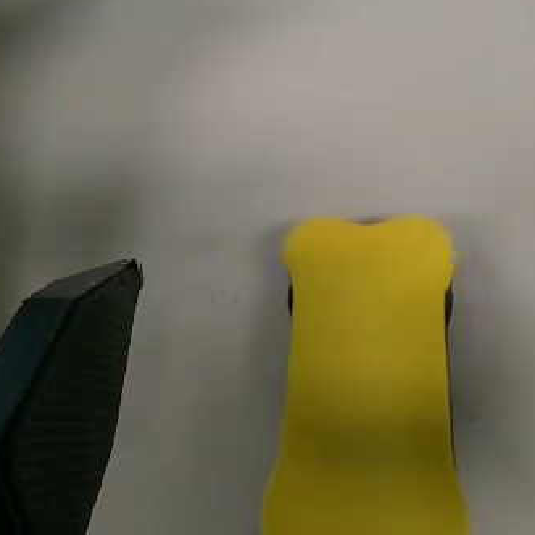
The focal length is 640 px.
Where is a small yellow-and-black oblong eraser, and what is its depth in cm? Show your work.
Pixel: (368, 392)
Endpoints: (286, 399), (450, 399)
Size in pixels = 450 - 286 = 164 px
True size ≈ 3.1 cm
Depth = focal length × true size / size in pixels = 640 × 3.1 / 164 = 12.1 cm
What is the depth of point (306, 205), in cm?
14.7
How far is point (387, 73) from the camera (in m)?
0.150
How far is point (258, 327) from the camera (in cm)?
14.2
